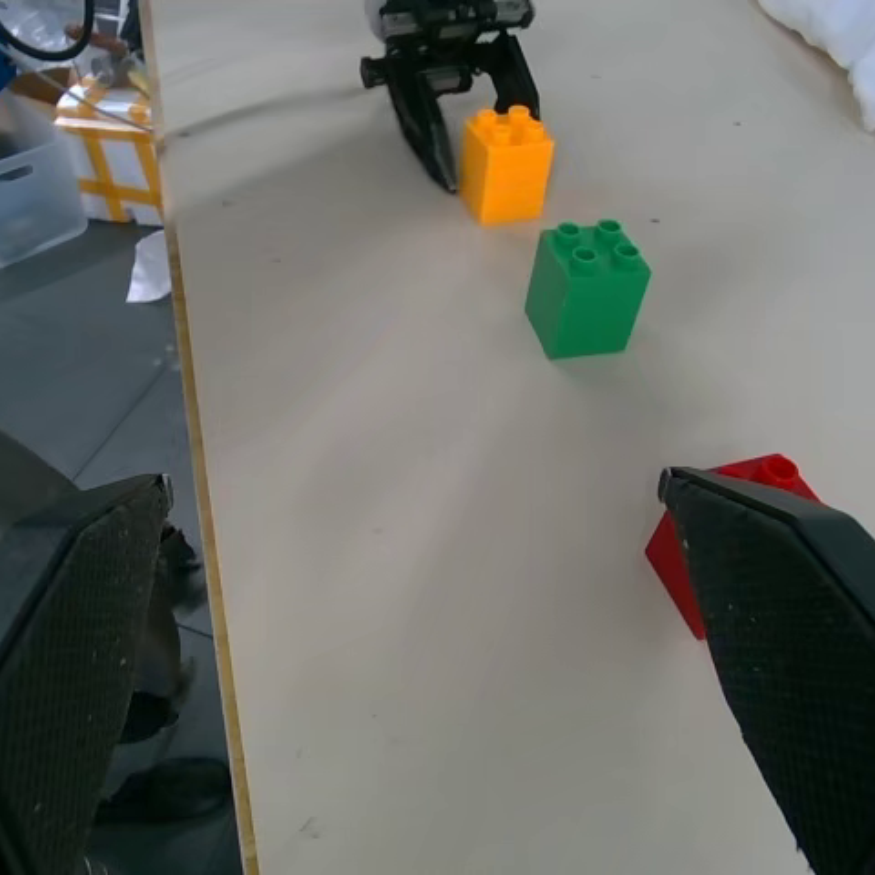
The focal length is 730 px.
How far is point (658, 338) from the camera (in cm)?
27.7
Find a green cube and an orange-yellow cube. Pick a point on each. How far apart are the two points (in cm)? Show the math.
Green cube: pixel (589, 277), depth ≈ 24.5 cm
Orange-yellow cube: pixel (509, 150), depth ≈ 30.6 cm
Difference across the image ≈ 6.9 cm
Depth difference = 30.6 - 24.5 = 6.1 cm
Straight-line distance = sqrt(difference across the image^2 + depth difference^2) = sqrt(6.9^2 + 6.1^2) = 9.2 cm
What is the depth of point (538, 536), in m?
0.216
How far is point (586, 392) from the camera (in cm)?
25.7
